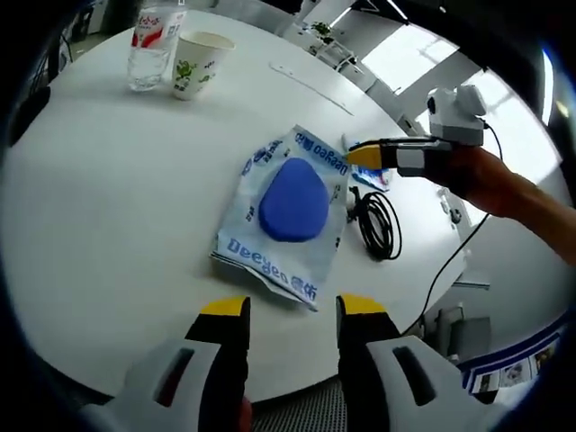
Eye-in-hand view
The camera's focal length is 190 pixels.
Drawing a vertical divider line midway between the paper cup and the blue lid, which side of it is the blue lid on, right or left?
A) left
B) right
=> B) right
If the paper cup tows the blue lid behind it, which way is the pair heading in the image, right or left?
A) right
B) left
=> B) left
